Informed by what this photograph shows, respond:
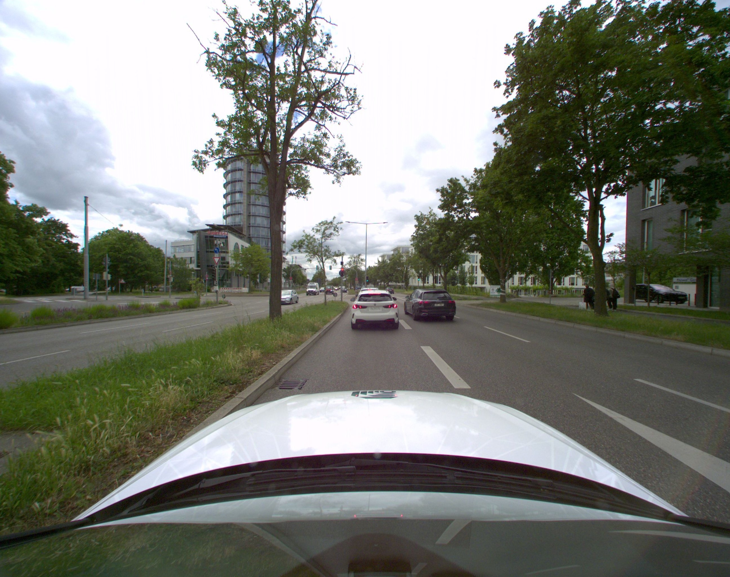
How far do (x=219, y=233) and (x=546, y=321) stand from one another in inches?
2898

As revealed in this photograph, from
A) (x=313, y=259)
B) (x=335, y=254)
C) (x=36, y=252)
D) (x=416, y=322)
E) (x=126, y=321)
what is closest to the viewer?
(x=416, y=322)

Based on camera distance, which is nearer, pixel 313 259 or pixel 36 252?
pixel 313 259

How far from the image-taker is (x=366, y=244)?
139 ft

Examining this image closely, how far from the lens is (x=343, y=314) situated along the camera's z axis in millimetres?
15785

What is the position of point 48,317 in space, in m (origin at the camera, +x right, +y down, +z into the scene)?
(-14.32, 1.32, 12.15)

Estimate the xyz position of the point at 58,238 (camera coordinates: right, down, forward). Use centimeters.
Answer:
(-7094, -1084, 6221)

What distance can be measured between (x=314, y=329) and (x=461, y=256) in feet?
98.8

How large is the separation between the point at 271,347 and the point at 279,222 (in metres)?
5.09

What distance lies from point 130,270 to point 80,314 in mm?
51368

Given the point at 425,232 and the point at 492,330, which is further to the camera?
the point at 425,232

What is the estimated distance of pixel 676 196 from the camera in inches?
330

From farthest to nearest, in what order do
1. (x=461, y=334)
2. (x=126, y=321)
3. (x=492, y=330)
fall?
(x=126, y=321)
(x=492, y=330)
(x=461, y=334)

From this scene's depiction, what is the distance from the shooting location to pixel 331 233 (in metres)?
19.4

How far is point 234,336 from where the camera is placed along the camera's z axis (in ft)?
20.6

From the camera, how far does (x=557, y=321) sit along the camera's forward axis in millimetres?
10920

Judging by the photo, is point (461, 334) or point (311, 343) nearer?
point (311, 343)

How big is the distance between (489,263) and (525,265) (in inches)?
160

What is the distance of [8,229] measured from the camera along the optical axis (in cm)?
2289

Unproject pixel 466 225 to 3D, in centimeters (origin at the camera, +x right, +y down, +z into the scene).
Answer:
(736, -464, 2087)

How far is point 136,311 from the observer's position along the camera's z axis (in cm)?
1621

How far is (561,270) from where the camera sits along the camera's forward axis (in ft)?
108

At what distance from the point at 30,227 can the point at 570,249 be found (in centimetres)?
5383
